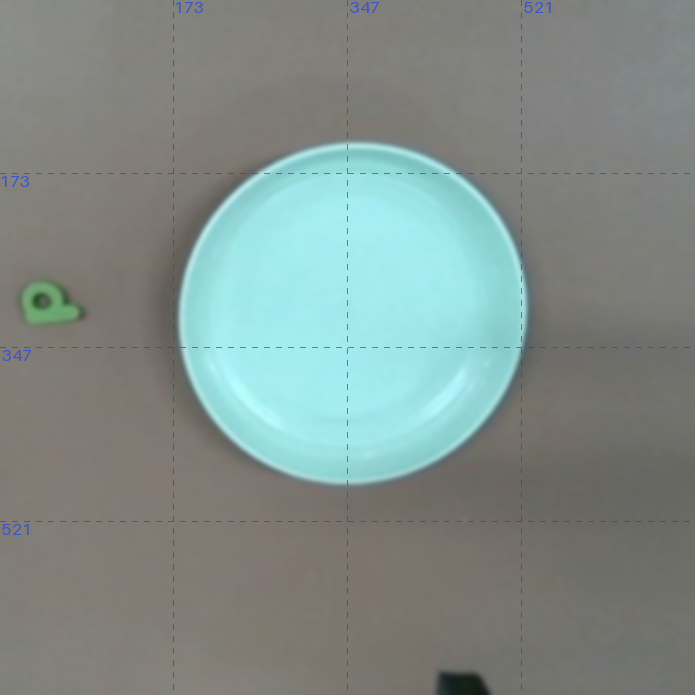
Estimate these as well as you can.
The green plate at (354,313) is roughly 198 millimeters across.
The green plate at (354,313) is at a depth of 521 millimeters.
